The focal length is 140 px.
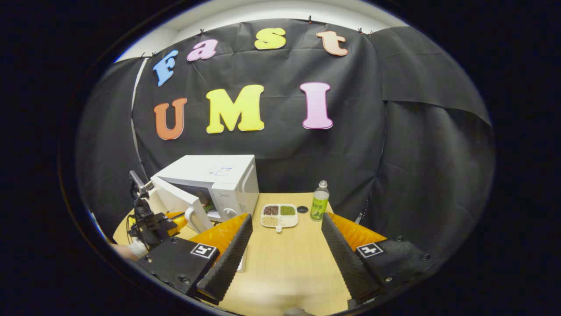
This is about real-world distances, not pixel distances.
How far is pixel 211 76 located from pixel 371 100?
0.970 m

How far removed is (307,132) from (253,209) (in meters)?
0.523

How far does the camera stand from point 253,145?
31.05 inches

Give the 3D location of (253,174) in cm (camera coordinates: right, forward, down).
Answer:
(-13.2, 63.8, 7.0)

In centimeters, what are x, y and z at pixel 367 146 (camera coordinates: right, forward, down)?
(51.9, 73.6, -10.1)

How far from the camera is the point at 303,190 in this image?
884mm

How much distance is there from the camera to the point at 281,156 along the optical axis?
0.805 meters

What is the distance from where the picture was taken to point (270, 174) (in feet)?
2.780

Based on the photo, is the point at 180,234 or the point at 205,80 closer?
the point at 180,234

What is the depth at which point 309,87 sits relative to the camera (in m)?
0.659

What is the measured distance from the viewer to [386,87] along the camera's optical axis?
1.786 feet

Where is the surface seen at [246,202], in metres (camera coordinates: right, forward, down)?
(-0.133, 0.500, 0.179)

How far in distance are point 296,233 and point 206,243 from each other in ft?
1.583

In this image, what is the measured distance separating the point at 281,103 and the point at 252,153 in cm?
36.3

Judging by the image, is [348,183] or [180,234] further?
[348,183]

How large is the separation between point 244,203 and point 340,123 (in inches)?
26.19

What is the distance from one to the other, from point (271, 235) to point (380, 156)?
31.48 inches

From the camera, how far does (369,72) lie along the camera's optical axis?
565 mm

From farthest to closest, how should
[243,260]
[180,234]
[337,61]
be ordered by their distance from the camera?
[337,61], [180,234], [243,260]

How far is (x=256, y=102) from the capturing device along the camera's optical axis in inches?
28.10

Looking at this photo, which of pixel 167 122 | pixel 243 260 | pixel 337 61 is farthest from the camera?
pixel 167 122

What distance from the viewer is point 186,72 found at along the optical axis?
0.570m

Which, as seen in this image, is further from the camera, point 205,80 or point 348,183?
point 348,183
